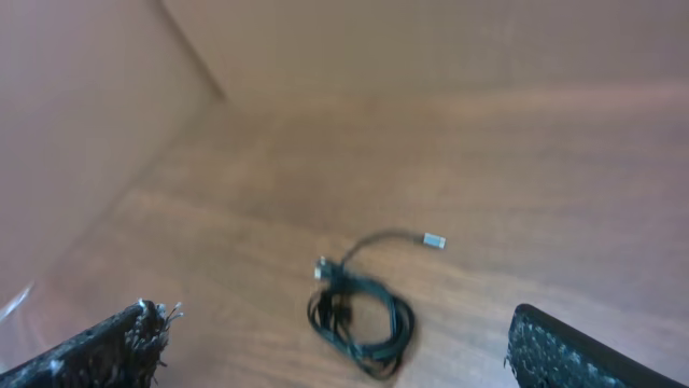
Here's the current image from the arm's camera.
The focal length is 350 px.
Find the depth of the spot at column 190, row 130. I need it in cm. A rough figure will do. 105 cm or so.
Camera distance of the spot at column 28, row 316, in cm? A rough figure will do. That's 73 cm.
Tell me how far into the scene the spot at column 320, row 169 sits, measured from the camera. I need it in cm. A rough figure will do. Somewhere near 68 cm.
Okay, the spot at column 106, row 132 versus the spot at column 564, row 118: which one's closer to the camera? The spot at column 564, row 118 is nearer.
